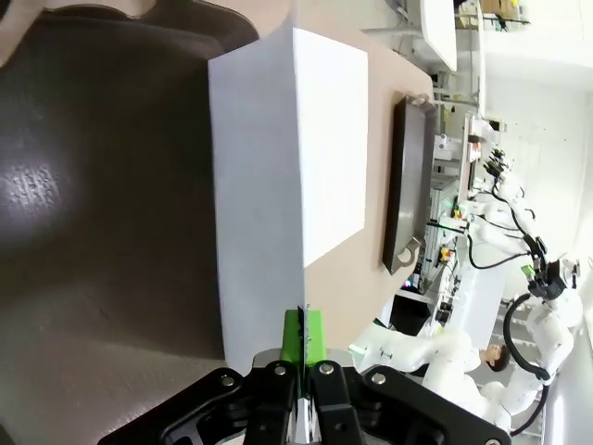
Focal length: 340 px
What distance separates pixel (305, 129) from the camera? Round it.
Close to 39 centimetres.

Say which is more distant from the camera: pixel (224, 224) or pixel (148, 272).
Pixel (224, 224) is further away.

How far back from pixel (195, 159) is pixel (466, 53) along the optical axis? Round it.
294 centimetres behind.

Pixel (451, 209) further away than pixel (556, 82)?
no

I need the actual distance from pixel (556, 82) to pixel (466, 53), not the on-screen one. Round it.
About 190 centimetres.

